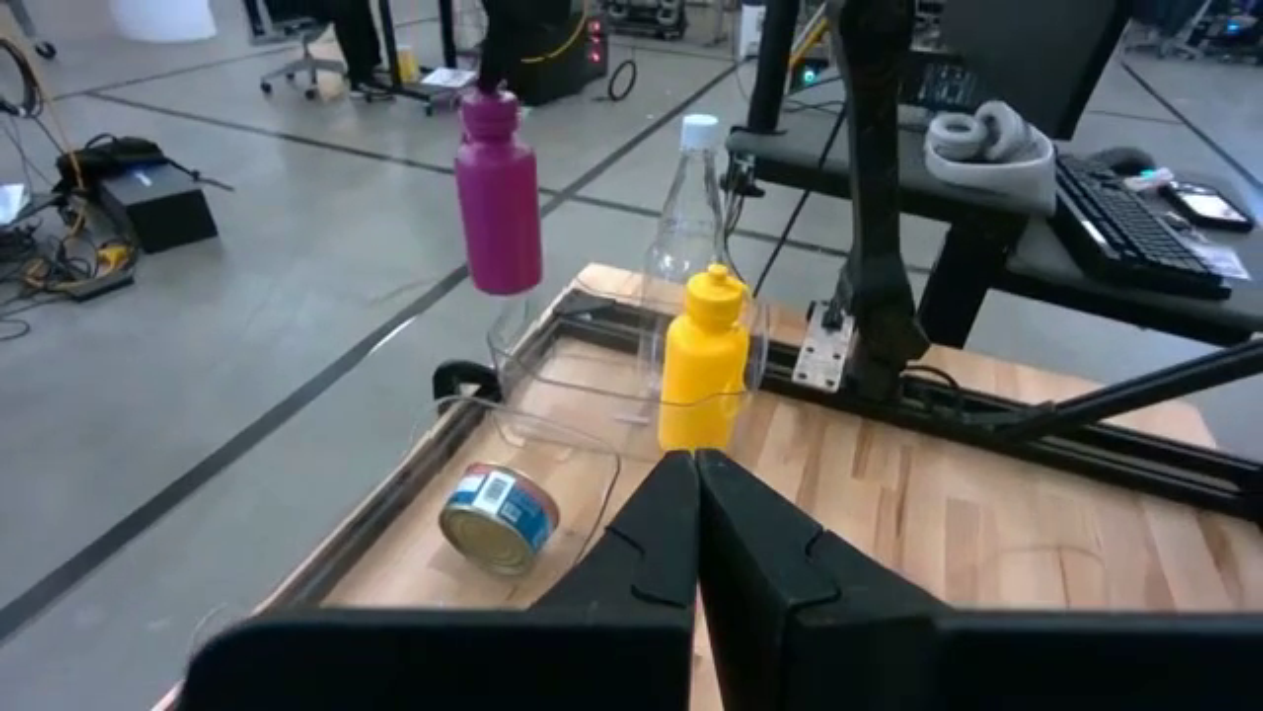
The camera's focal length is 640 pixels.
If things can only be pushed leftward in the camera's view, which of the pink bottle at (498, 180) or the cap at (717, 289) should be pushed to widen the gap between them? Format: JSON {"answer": "the pink bottle"}
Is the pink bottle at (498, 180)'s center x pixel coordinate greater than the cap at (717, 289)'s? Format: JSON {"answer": "no"}
